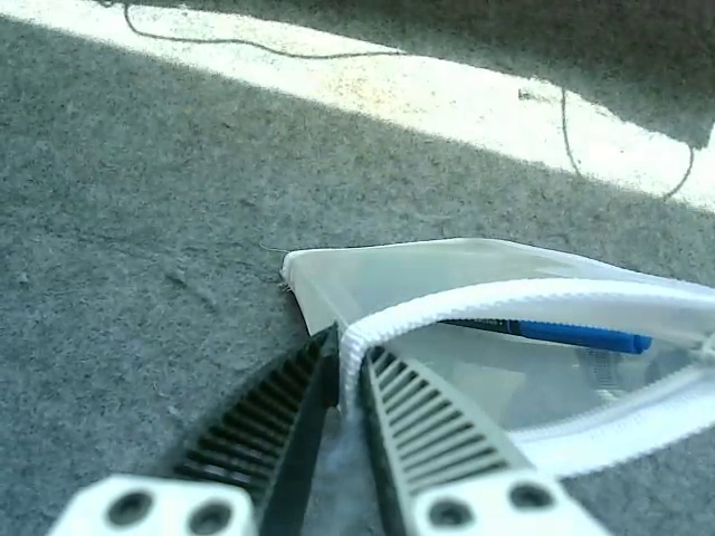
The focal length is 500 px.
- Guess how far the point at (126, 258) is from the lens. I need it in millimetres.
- I'd estimate 306 mm.
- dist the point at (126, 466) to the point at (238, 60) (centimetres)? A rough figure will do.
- Just about 26 cm.
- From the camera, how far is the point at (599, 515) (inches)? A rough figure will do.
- The point at (599, 515) sits about 12 in away.
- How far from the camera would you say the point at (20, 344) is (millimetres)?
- It's about 290 mm away.
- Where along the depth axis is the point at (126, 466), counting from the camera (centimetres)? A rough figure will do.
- Looks like 28 cm.
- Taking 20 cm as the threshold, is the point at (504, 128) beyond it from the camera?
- yes
